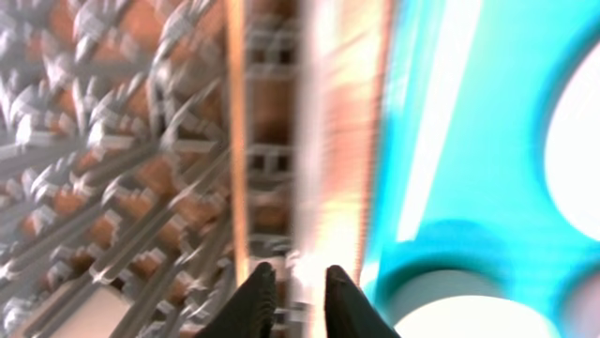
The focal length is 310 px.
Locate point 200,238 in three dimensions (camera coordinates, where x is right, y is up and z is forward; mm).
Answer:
(-81, -56, 245)

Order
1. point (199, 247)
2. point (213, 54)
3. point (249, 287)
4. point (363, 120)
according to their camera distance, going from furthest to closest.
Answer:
point (199, 247) > point (363, 120) > point (213, 54) > point (249, 287)

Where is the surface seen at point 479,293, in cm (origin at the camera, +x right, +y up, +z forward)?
(12.6, -8.7, 21.3)

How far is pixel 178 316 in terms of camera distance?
26.2 centimetres

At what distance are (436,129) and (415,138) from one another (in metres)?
0.01

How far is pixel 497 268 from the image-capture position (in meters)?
0.25

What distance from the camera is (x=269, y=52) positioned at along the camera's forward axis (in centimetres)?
19.1

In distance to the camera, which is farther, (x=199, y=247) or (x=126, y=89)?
(x=199, y=247)

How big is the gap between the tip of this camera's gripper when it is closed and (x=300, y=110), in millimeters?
137

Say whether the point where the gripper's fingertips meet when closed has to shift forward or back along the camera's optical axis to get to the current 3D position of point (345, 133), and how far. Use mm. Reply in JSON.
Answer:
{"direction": "forward", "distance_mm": 128}

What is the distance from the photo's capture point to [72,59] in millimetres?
196

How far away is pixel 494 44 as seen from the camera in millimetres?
195

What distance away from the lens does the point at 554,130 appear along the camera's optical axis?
0.21 m

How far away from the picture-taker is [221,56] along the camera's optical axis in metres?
0.19

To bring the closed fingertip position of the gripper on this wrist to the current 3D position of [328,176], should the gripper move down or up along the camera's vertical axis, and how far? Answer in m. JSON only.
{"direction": "up", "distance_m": 0.028}

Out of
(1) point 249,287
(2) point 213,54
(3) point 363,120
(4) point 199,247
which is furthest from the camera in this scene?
(4) point 199,247

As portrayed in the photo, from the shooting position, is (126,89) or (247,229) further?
(247,229)

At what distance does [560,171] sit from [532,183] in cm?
1.9

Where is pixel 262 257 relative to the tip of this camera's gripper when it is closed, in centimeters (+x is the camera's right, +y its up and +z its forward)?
(-2.9, -3.6, 14.6)

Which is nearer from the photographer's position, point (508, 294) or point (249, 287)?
point (249, 287)

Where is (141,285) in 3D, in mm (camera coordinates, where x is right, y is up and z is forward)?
(-136, -99, 257)

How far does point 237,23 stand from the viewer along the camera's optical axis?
0.608ft

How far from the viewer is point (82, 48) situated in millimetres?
194

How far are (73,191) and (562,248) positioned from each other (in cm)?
39.2

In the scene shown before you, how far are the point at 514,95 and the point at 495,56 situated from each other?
3.0cm

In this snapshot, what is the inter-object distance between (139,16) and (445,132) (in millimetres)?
219

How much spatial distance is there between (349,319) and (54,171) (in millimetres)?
242
